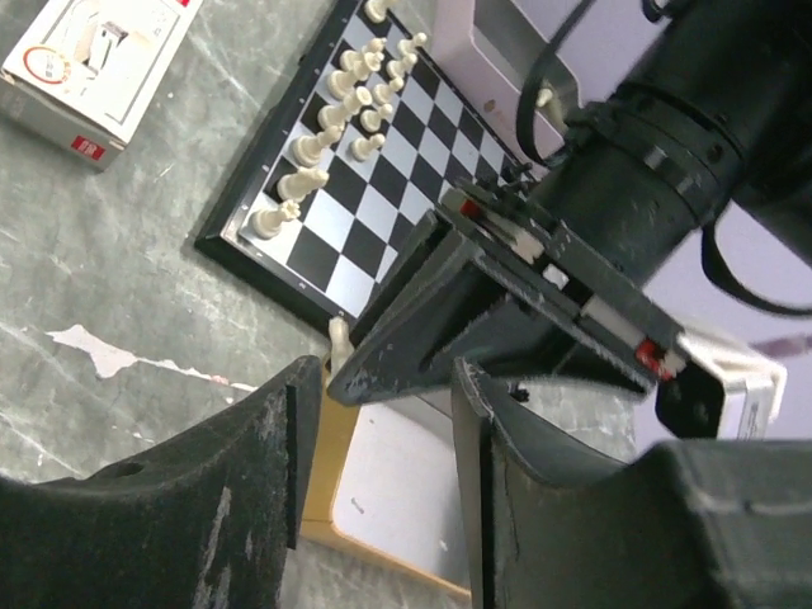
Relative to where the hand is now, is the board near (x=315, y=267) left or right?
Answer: left
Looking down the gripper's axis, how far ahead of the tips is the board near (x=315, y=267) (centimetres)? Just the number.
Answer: 15.1
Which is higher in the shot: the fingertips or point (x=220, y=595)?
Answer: the fingertips
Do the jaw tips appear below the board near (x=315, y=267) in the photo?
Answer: yes
